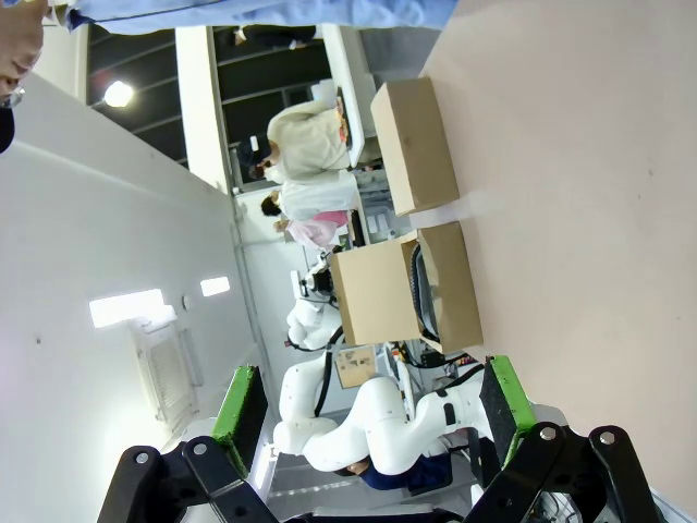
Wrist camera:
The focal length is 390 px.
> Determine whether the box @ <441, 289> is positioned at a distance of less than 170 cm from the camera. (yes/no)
Yes.
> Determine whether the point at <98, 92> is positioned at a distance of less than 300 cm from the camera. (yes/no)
No.
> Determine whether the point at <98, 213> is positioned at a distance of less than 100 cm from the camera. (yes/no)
No.
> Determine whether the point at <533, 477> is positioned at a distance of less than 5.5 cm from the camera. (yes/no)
No.
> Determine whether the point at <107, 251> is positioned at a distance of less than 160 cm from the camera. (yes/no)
No.
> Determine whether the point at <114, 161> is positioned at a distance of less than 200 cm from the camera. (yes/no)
No.
